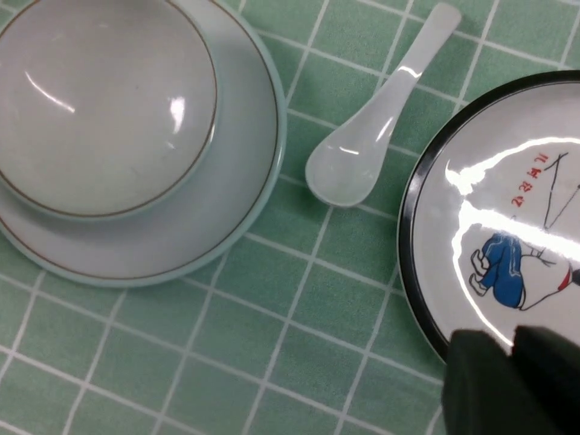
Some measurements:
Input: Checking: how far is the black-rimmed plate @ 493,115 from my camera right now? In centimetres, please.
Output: It's roughly 31.2 cm from the lens.
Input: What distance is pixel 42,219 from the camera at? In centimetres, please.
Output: Maybe 31.6 cm.
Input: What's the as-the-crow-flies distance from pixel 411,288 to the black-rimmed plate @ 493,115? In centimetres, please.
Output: Best guess: 11.0 cm.
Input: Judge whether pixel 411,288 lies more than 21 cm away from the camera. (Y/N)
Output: Y.
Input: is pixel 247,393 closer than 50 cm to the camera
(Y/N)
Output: Y.
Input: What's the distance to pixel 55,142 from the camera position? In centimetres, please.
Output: Its depth is about 29.3 cm.
